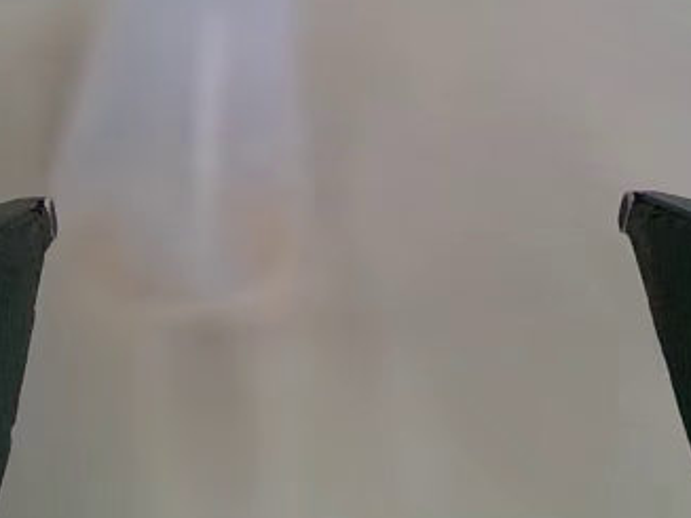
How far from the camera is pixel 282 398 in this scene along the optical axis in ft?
0.75

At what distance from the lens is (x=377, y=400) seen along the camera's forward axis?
23.4cm

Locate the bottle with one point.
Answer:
[193, 91]

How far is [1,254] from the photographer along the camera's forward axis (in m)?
0.08

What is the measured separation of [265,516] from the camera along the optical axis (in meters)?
0.20
